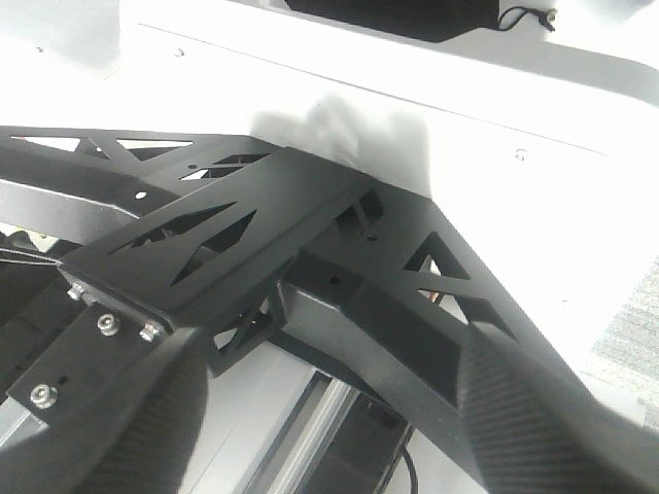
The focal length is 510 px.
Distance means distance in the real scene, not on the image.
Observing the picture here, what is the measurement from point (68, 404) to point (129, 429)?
0.17 meters

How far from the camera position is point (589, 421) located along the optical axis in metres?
0.08

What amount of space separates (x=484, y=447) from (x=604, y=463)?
0.04 meters

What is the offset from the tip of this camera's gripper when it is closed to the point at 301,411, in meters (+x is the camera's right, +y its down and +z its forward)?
(-0.021, 0.103, 0.262)

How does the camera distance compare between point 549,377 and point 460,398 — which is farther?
point 460,398

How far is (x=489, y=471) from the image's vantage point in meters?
0.10

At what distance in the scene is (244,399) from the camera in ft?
1.24

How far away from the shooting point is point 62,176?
325 mm

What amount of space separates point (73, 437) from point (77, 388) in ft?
0.59

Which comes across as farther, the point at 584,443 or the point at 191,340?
the point at 191,340

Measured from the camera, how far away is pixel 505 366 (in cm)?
9.6

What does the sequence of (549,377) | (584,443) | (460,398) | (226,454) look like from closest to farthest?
(584,443)
(549,377)
(460,398)
(226,454)

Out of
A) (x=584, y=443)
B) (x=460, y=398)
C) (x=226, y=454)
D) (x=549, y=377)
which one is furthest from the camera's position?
(x=226, y=454)

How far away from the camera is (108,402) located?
8.3cm

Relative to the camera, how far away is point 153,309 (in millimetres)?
227

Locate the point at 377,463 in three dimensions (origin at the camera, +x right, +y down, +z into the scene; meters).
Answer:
(0.032, 0.157, 0.347)

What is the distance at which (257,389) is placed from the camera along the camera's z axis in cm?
38.3

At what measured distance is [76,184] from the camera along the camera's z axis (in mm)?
321

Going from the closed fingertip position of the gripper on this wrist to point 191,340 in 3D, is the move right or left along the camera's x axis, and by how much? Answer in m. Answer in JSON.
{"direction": "left", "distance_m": 0.029}

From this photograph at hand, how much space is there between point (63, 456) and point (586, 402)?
0.256ft

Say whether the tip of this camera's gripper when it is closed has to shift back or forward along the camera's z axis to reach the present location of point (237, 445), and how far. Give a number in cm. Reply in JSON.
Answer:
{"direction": "forward", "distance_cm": 24.1}

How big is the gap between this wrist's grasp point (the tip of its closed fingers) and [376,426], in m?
0.26

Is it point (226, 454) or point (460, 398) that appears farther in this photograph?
point (226, 454)

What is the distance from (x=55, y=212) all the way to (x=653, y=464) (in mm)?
347

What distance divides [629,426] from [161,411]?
3.00 inches

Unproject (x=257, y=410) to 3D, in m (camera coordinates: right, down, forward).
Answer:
(-0.052, 0.132, 0.378)

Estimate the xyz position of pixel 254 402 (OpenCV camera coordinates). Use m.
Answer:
(-0.055, 0.128, 0.380)
